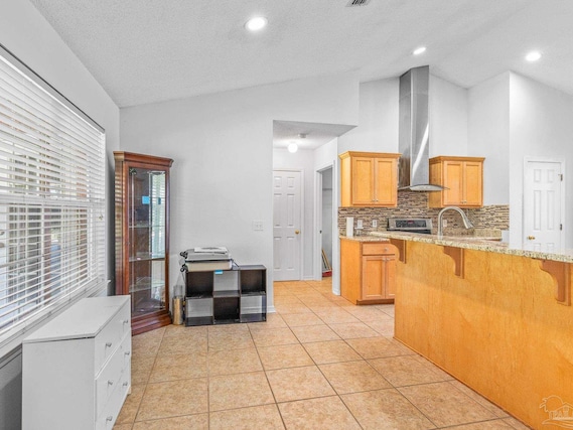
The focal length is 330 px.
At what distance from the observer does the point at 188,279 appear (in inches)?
150

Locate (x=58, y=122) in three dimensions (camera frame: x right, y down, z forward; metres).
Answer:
(-1.60, -0.65, 2.28)

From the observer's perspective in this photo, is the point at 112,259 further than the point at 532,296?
Yes

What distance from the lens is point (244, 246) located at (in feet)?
13.4

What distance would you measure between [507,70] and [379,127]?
2003 mm

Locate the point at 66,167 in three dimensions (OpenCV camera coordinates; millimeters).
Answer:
(-1649, -355, 2446)

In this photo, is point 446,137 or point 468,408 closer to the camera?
point 468,408

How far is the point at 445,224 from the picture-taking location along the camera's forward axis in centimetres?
558

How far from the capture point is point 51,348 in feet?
5.01

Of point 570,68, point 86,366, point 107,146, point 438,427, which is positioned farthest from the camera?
point 570,68

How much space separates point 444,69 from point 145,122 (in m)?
4.55

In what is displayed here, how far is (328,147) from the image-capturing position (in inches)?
217

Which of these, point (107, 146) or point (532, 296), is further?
point (107, 146)

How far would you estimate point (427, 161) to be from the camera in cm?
512

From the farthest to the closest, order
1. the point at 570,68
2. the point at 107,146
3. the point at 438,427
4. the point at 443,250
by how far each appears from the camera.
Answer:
the point at 570,68, the point at 107,146, the point at 443,250, the point at 438,427

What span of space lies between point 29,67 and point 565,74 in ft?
21.2

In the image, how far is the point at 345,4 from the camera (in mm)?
2625

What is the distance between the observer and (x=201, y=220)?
12.9 feet

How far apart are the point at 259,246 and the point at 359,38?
2.51 metres

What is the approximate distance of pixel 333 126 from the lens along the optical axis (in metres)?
4.46

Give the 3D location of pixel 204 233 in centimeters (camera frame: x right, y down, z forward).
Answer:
(-98, 22, 395)

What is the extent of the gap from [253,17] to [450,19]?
234cm

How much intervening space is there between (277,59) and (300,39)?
39 centimetres
